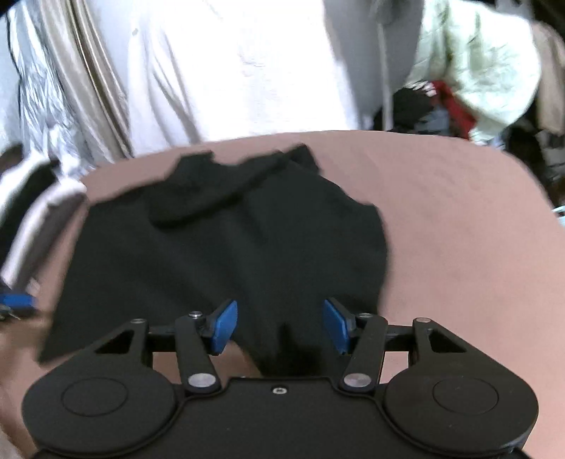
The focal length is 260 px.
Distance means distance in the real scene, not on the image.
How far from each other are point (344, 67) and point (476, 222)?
662mm

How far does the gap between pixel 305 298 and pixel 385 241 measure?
119 millimetres

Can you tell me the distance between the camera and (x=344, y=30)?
2.068 ft

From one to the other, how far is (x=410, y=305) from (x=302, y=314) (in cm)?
10.7

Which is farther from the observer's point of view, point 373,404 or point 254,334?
point 254,334

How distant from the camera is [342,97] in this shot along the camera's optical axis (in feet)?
2.16

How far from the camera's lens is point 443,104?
684 mm

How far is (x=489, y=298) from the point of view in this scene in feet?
0.70

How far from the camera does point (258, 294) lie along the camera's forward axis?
263 mm

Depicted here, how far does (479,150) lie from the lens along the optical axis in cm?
40.4

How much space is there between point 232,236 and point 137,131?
76.6 centimetres

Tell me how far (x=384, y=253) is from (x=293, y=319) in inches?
5.00

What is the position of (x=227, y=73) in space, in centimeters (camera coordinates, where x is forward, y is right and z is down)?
(62.4, -13.5, -48.3)

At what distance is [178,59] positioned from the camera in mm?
595

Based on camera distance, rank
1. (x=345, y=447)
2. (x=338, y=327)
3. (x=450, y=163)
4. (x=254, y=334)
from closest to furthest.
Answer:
(x=345, y=447) < (x=338, y=327) < (x=254, y=334) < (x=450, y=163)

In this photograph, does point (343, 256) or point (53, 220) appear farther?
point (53, 220)

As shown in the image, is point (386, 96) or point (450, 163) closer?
point (450, 163)

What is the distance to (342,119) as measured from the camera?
0.66m

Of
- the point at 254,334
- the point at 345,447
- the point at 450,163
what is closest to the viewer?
the point at 345,447

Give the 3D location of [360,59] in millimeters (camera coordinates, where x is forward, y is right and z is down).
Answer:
(694, 275, -620)

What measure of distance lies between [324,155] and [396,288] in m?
0.30

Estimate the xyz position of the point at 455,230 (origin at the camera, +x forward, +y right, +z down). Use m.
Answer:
(0.286, 0.226, -0.023)

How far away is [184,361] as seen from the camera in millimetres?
67
